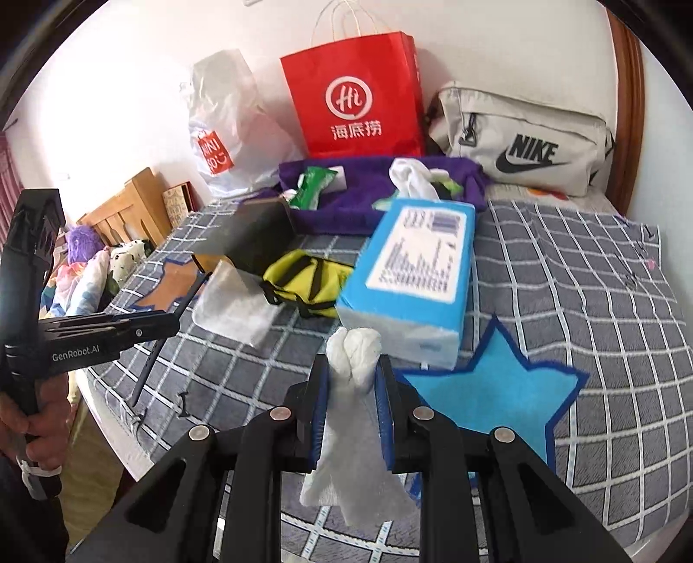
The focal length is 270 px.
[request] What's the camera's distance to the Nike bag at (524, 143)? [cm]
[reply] Around 31.5 cm.
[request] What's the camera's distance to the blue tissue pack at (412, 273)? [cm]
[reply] Around 19.1 cm.
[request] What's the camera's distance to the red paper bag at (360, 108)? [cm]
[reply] Around 38.7 cm.
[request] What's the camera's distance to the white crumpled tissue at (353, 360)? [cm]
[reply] Around 11.5 cm.
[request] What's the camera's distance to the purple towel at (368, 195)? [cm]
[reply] Around 39.9 cm.
